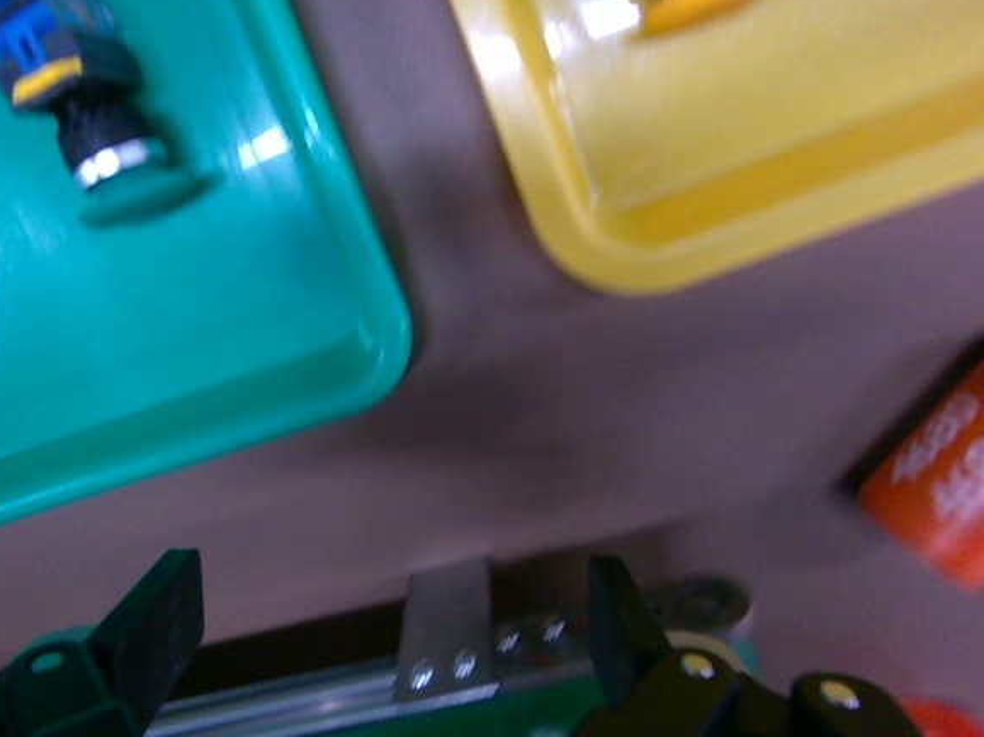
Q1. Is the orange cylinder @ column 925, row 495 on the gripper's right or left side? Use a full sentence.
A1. To line up with the orange cylinder @ column 925, row 495, the gripper must shift right.

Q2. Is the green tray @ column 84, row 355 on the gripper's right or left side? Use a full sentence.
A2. To line up with the green tray @ column 84, row 355, the gripper must shift left.

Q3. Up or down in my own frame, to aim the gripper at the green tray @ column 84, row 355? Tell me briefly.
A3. Go up.

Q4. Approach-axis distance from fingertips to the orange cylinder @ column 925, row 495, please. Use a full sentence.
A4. The forward distance from the fingertips along the gripper's pointing direction to the orange cylinder @ column 925, row 495 is 0.057 meters.

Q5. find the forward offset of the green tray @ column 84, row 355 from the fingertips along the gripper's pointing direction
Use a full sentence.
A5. The along-axis distance from the fingertips to the green tray @ column 84, row 355 works out to 0.094 meters.

